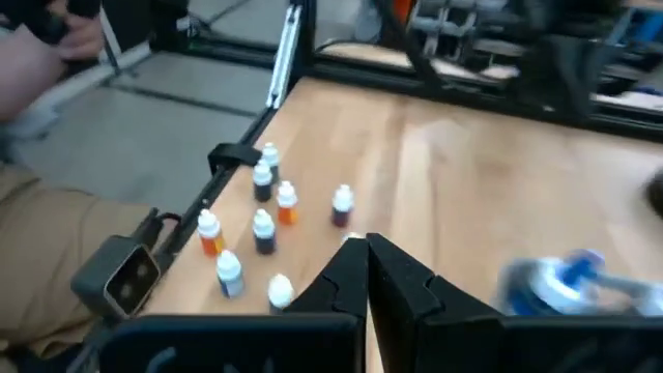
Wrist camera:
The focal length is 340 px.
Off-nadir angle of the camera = 46°
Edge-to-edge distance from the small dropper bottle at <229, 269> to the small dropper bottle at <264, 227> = 3.3 cm
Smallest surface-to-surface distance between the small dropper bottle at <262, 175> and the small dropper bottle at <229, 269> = 9.6 cm
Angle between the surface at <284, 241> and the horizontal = 0°
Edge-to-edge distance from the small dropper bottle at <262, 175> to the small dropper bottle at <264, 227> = 5.6 cm
